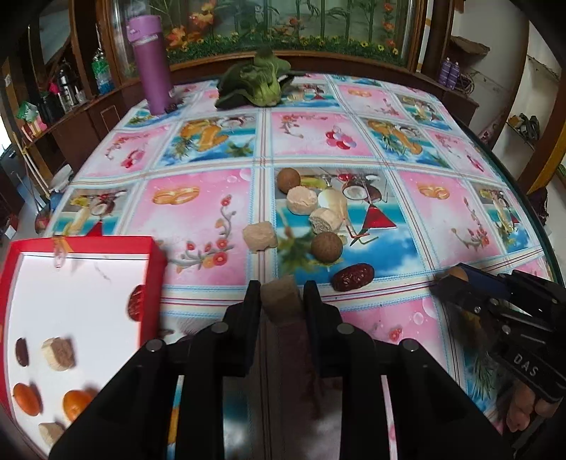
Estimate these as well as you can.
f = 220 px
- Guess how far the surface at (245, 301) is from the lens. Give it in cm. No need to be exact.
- 10 cm
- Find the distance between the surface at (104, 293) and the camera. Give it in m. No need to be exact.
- 0.13 m
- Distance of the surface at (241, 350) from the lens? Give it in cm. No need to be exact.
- 7 cm
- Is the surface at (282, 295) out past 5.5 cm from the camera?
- Yes
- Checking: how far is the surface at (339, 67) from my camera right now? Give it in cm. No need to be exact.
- 90 cm
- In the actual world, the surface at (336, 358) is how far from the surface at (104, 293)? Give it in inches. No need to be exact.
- 7 in
